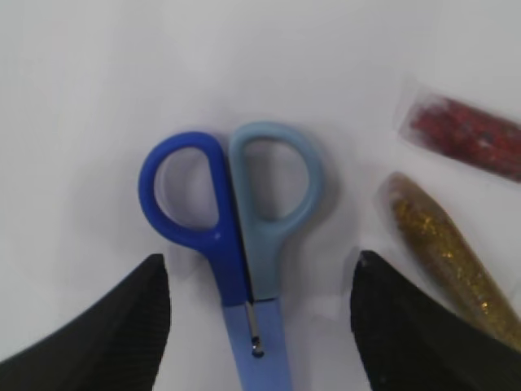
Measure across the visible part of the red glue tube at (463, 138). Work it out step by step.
Physical size ≈ 1.4 cm
Edges: (456, 159), (475, 107)
Size in pixels = √((475 - 456)² + (159 - 107)²) = 55 px
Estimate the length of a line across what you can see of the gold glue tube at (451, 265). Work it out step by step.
Physical size ≈ 1.4 cm
Edges: (431, 280), (473, 251)
Size in pixels = √((473 - 431)² + (280 - 251)²) = 51 px
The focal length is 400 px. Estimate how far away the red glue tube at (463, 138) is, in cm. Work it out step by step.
Distance from the camera = focal length · physical size / size in pixels = 400 · 1.4 / 55 = 10.2 cm
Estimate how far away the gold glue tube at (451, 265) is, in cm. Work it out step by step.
Distance from the camera = focal length · physical size / size in pixels = 400 · 1.4 / 51 = 11.0 cm
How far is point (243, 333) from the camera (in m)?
0.129
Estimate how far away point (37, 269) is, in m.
0.135
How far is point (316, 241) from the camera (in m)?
0.126
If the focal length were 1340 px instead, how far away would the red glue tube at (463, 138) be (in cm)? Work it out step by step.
Distance from the camera = focal length · physical size / size in pixels = 1340 · 1.4 / 55 = 34.1 cm
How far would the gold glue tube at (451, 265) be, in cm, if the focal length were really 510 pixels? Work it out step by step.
Distance from the camera = focal length · physical size / size in pixels = 510 · 1.4 / 51 = 14.0 cm
